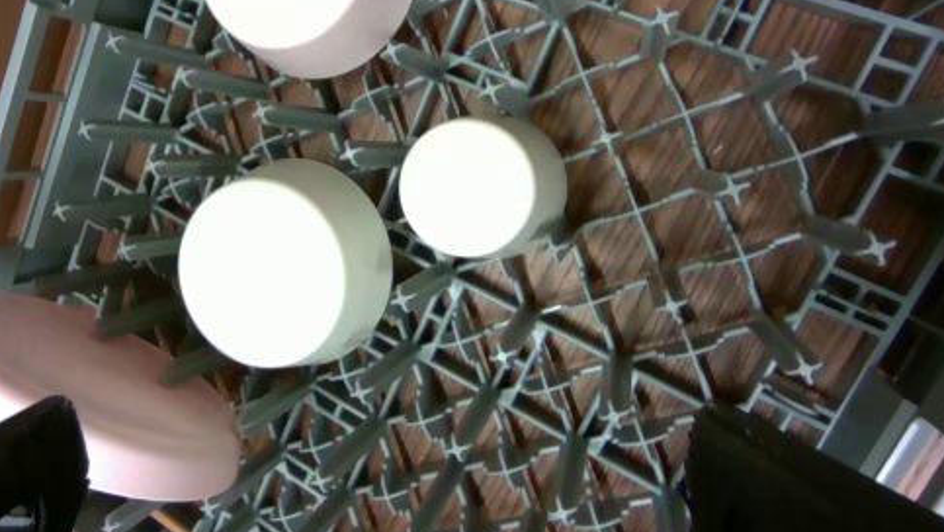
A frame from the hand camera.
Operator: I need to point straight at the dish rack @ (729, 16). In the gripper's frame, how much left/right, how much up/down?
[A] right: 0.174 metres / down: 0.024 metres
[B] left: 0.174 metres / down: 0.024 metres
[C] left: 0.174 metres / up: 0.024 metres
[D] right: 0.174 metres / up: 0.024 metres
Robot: [D]
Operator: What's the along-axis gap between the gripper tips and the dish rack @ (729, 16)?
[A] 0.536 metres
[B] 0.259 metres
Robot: [B]
